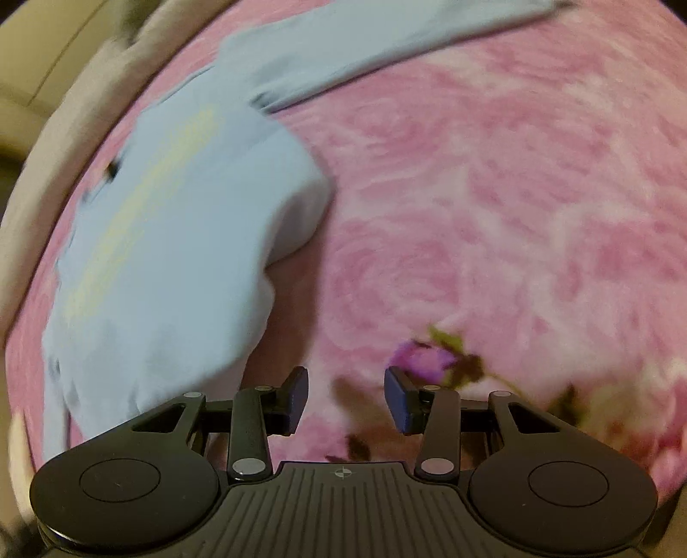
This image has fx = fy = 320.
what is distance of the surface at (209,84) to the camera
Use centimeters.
31.5 cm
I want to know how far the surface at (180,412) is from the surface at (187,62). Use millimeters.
560 mm
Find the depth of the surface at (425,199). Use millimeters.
184 mm
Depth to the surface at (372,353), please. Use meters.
0.175 m
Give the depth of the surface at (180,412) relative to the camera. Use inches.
3.2 in
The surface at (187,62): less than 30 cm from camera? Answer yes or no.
no
